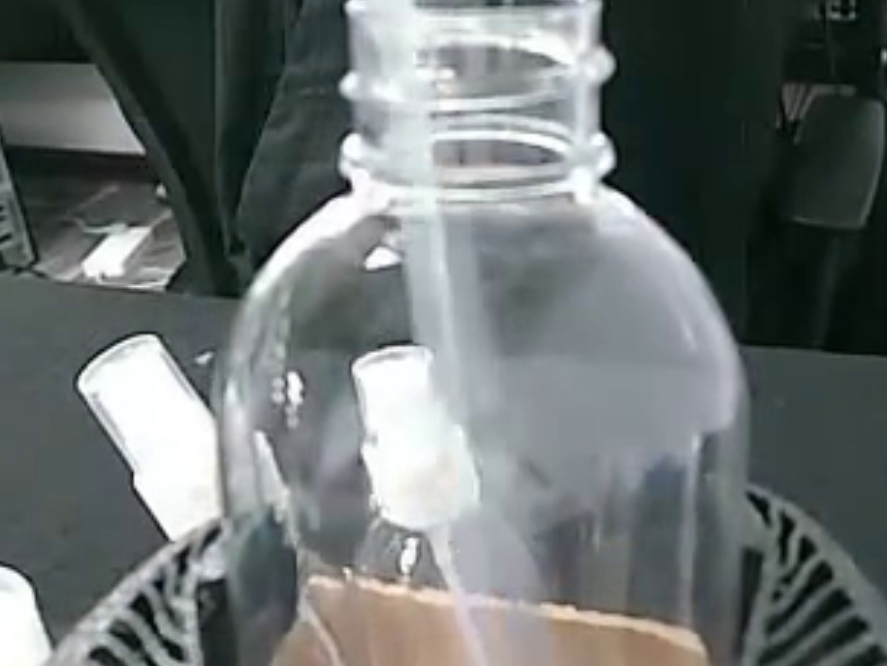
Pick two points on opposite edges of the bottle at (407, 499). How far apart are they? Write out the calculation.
Physical size ≈ 4.5 cm
Endpoints: (226, 508), (743, 483)
Apparent size = √((743 − 226)² + (508 − 483)²) = 518 px
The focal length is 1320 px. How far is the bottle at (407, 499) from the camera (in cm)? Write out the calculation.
Depth = focal length × physical size ÷ apparent size = 1320 × 4.5 ÷ 518 = 11.5 cm
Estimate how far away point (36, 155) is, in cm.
211.2
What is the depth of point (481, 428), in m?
0.107
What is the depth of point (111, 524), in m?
0.455
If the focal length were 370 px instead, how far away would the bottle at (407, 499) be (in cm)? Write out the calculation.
Depth = focal length × physical size ÷ apparent size = 370 × 4.5 ÷ 518 = 3.2 cm
